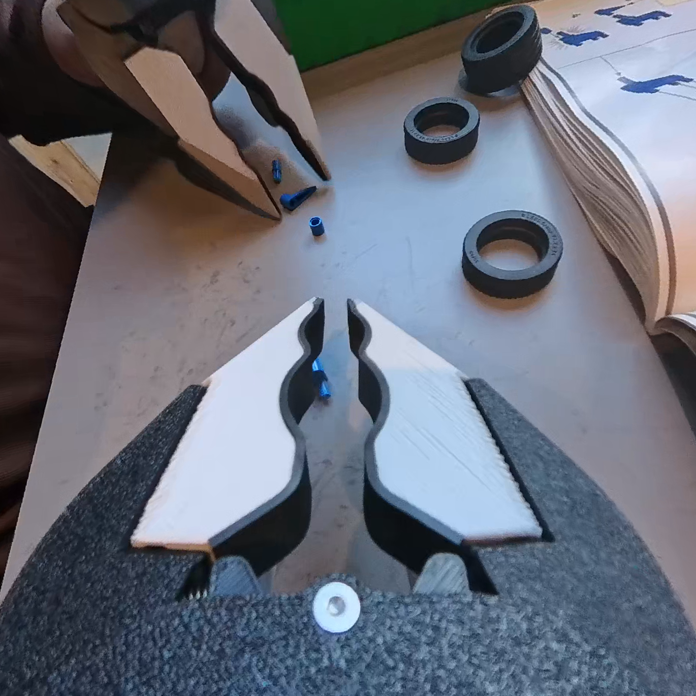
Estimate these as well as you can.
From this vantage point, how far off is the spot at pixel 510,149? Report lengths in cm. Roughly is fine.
I'd say 23 centimeters.
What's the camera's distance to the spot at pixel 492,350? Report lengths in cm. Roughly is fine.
Close to 18 centimeters.
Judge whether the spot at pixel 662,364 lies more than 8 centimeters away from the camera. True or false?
true
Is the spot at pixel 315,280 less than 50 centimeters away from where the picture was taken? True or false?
true
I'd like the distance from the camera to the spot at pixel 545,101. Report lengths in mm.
Approximately 229 millimeters.
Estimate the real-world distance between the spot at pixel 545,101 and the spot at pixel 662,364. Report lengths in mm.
~158 millimeters
